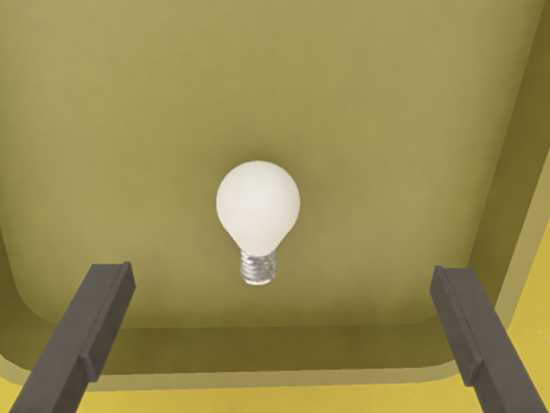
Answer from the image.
From the viewpoint of this photo, the bulb @ (258, 215) is 5 inches away.
Along the camera's viewing axis, the tray @ (229, 69) is 5 inches out.
In camera coordinates, the spot at (75, 108) has a depth of 5 inches.
